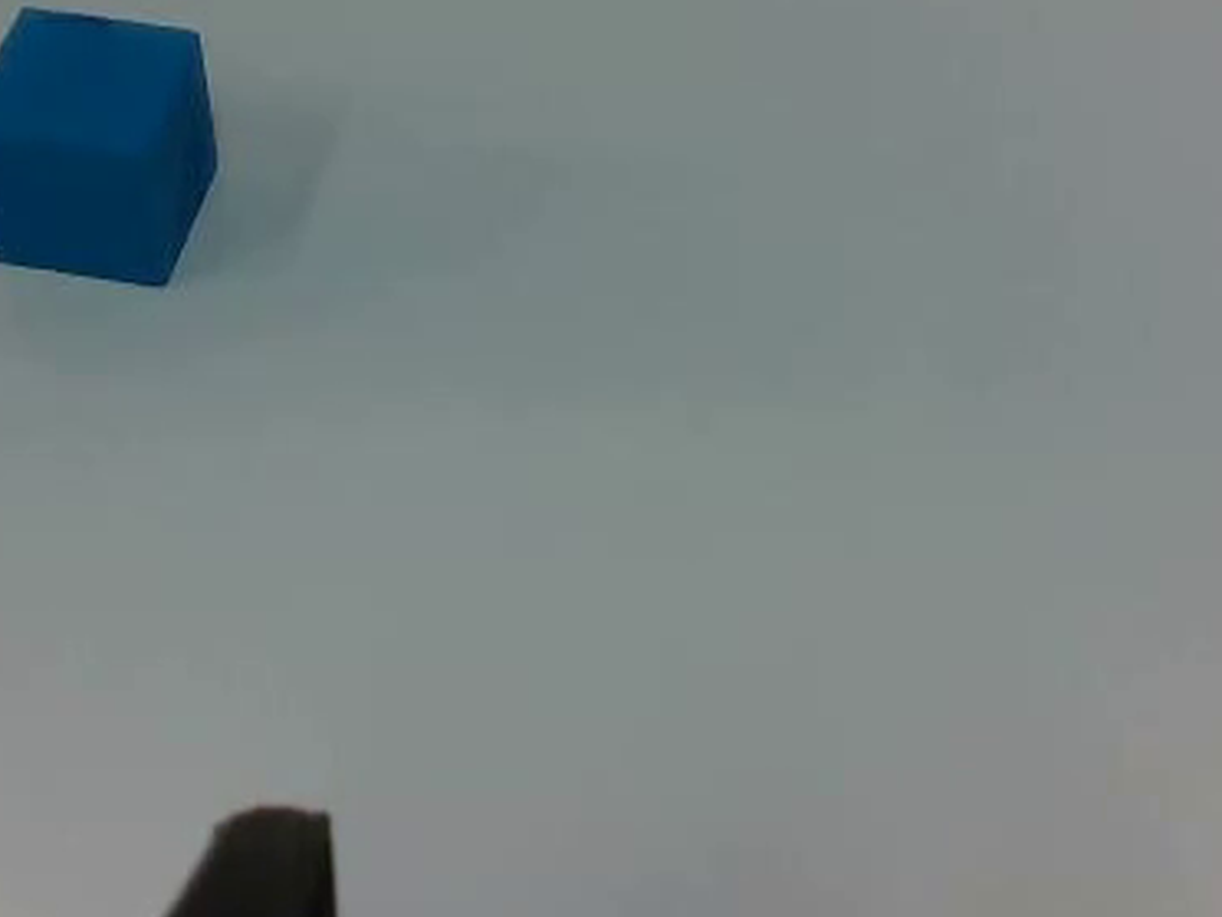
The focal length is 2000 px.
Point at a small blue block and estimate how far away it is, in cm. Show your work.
Position in the image: (83, 133)
Edges: (69, 269), (105, 22)
Span in the image = sqrt((105 - 69)^2 + (269 - 22)^2) = 250 px
True span: about 6.5 cm
Depth = focal length * true span / span in the image = 2000 * 6.5 / 250 = 52.0 cm
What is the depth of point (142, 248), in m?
0.522
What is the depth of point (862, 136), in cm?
56.2
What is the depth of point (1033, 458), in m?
0.487
